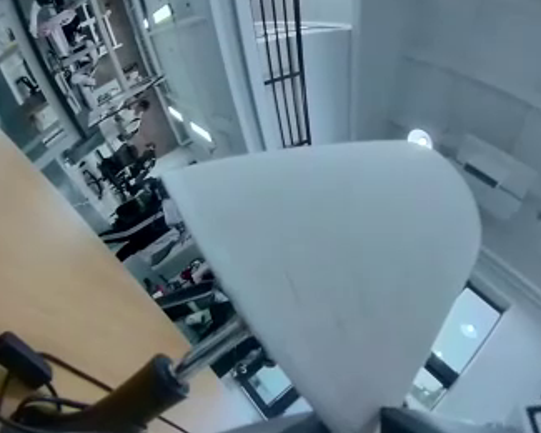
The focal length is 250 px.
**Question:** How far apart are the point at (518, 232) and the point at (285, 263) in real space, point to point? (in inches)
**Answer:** approx. 186.2in

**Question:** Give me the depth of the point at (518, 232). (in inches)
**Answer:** approx. 110.5in

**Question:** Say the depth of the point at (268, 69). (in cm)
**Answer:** approx. 362.2cm

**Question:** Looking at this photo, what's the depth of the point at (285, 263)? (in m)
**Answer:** approx. 0.101m

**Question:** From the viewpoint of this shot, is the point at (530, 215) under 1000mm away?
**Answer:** no

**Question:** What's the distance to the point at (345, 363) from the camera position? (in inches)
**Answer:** approx. 3.3in

